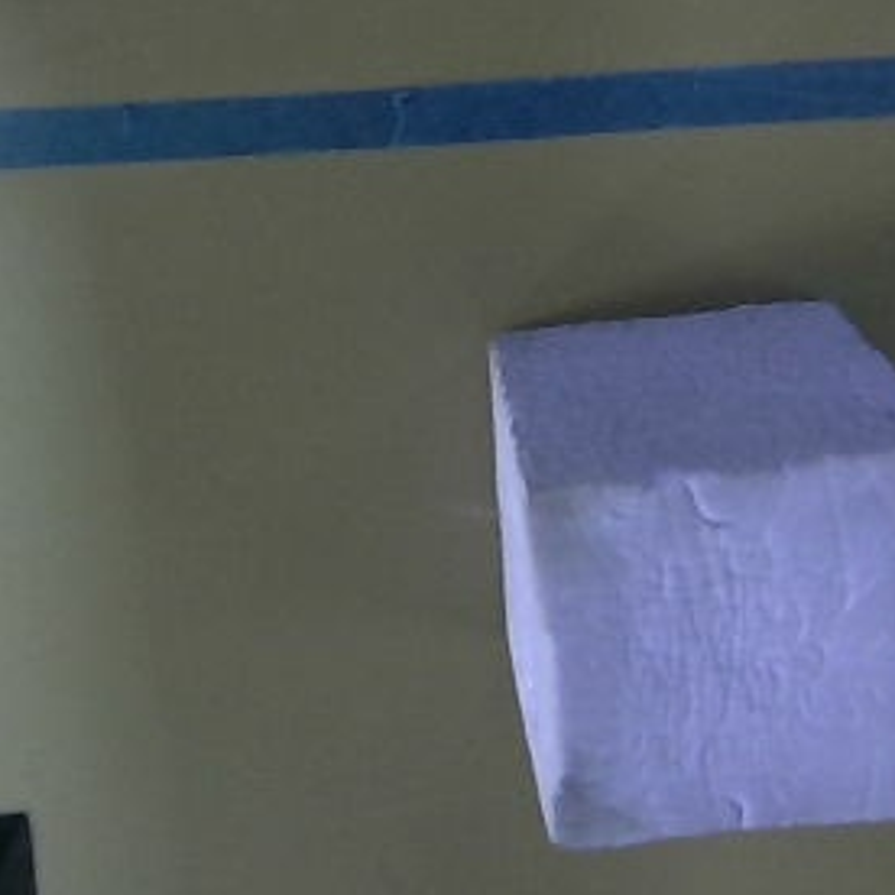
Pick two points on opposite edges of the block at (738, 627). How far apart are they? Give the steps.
Physical size ≈ 8.0 cm
Edges: (709, 313), (758, 829)
Size in pixels = √((758 - 709)² + (829 - 313)²) = 518 px
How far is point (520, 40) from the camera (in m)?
0.24
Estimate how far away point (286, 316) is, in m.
0.25
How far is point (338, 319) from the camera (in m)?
0.25
